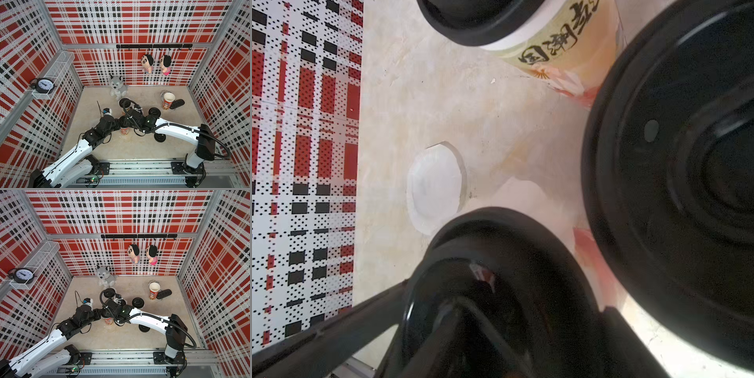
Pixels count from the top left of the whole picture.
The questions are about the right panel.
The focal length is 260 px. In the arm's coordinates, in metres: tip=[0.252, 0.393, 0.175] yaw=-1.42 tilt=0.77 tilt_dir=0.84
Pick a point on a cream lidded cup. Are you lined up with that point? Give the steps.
Cream lidded cup: at (570, 42)
Spot straight below the gripper: (531, 331)
Gap right in the image ≈ -0.001 m
Gap up in the image ≈ 0.124 m
Image right, in the arm's axes = (cos(yaw), sin(yaw)) = (cos(-1.42), sin(-1.42)) = (0.150, -0.989)
Image up, in the arm's axes = (-sin(yaw), cos(yaw)) = (0.989, 0.150)
Move = gap right × image right + gap up × image up = -0.001 × (0.150, -0.989) + 0.124 × (0.989, 0.150) = (0.122, 0.020) m
Goal = tip + move = (0.252, 0.393) + (0.122, 0.020) = (0.374, 0.413) m
Distance to move = √(0.122² + 0.020²) = 0.124 m
Lined up (within 0.02 m)? 0.124 ≥ 0.02, so no
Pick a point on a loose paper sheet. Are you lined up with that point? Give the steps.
Loose paper sheet: at (435, 186)
Spot straight below the gripper: (531, 331)
Gap right in the image ≈ -0.251 m
Gap up in the image ≈ 0.068 m
Image right, in the arm's axes = (cos(yaw), sin(yaw)) = (cos(-1.42), sin(-1.42)) = (0.150, -0.989)
Image up, in the arm's axes = (-sin(yaw), cos(yaw)) = (0.989, 0.150)
Move = gap right × image right + gap up × image up = -0.251 × (0.150, -0.989) + 0.068 × (0.989, 0.150) = (0.030, 0.258) m
Goal = tip + move = (0.252, 0.393) + (0.030, 0.258) = (0.282, 0.651) m
Distance to move = √(0.030² + 0.258²) = 0.260 m
Lined up (within 0.02 m)? 0.260 ≥ 0.02, so no
